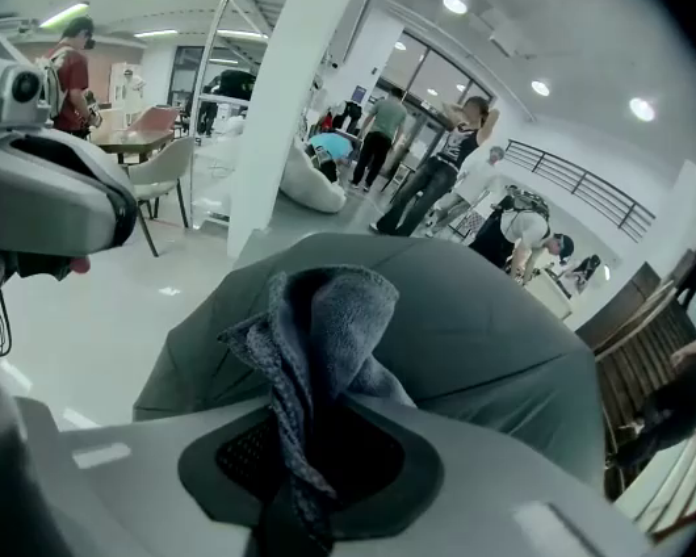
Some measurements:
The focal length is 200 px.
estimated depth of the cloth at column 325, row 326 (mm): 90
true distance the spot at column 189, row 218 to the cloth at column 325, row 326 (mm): 1836
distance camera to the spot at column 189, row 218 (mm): 1305
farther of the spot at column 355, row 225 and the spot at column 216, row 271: spot at column 355, row 225
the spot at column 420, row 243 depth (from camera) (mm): 235
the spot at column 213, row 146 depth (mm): 1236
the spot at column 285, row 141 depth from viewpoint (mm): 919
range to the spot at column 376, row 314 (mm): 92
